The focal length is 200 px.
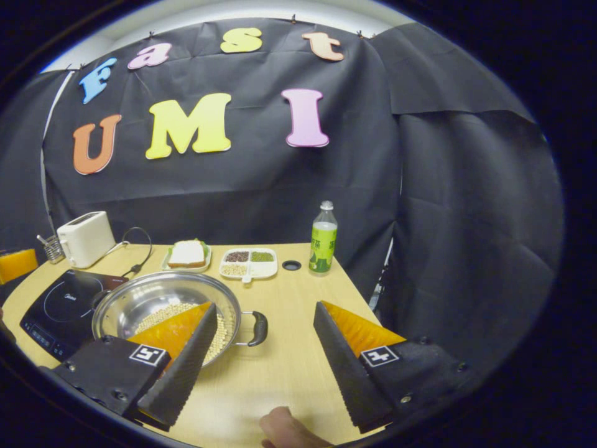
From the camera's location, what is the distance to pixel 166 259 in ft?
1.684

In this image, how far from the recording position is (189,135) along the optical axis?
0.646 meters

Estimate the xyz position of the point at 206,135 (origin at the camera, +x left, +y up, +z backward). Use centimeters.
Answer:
(35.0, 40.7, -66.7)

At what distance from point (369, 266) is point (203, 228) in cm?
81.9

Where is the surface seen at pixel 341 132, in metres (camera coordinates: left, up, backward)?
(-0.195, 0.428, -0.747)

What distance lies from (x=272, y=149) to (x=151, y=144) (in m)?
0.517

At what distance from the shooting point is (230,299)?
1.017ft

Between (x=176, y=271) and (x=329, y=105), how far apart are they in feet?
2.810

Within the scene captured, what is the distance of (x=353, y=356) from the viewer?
0.072m

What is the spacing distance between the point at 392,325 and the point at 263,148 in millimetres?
1119

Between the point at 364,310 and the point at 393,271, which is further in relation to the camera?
the point at 393,271

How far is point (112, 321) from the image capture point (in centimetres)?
19.7

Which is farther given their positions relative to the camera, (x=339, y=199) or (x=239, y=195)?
(x=339, y=199)

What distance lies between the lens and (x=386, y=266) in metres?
0.970

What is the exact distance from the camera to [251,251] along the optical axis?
615 mm

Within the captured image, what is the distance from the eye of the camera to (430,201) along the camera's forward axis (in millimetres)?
639

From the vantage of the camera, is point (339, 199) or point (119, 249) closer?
point (119, 249)

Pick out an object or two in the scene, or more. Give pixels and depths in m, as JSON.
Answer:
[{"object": "light wooden table", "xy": [288, 298], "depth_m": 0.424}]
